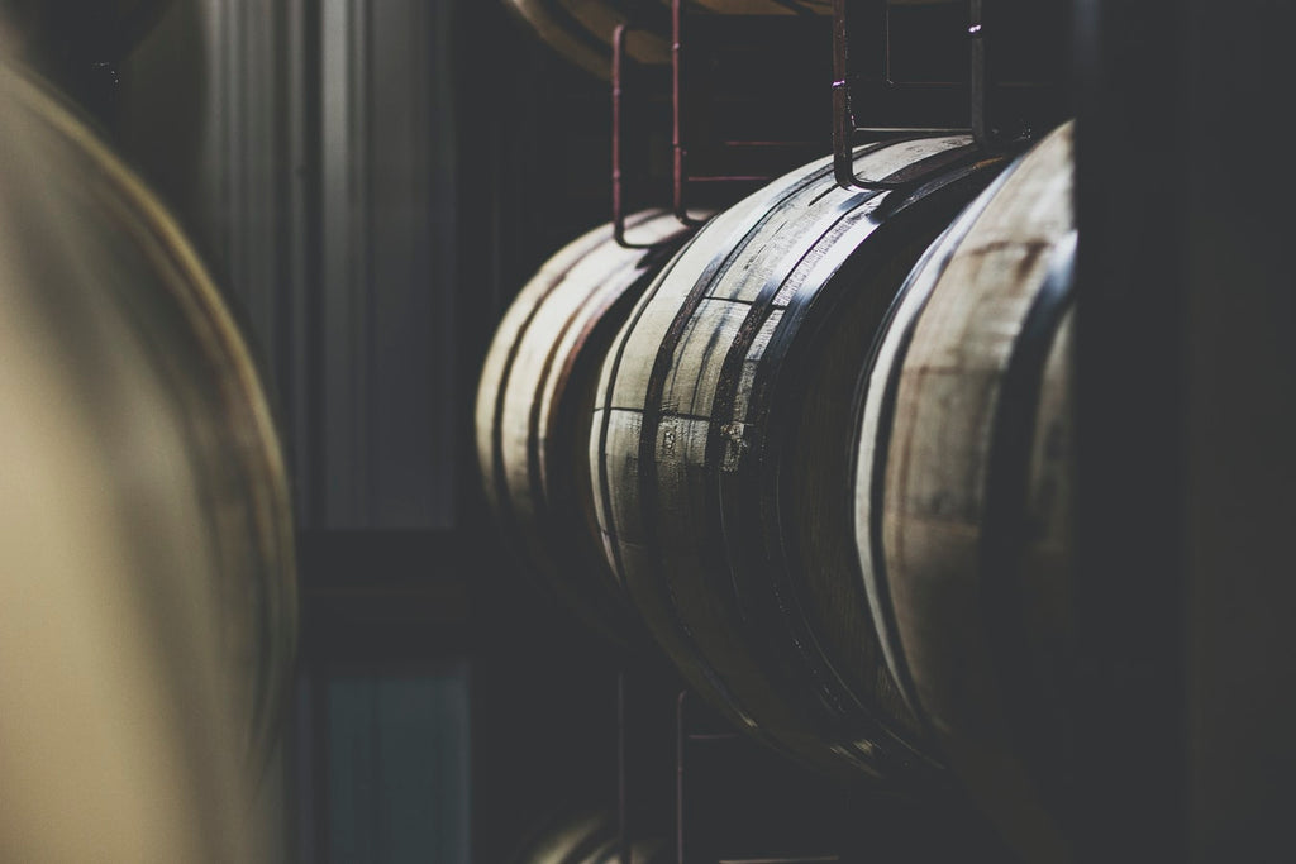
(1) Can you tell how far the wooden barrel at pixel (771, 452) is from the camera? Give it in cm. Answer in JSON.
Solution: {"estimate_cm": 196.5}
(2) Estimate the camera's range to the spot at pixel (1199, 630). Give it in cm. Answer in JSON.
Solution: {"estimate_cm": 119.5}
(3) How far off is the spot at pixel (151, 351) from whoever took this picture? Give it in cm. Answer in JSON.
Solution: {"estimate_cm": 107.7}
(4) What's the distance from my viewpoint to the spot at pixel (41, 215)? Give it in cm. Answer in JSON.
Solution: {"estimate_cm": 105.5}
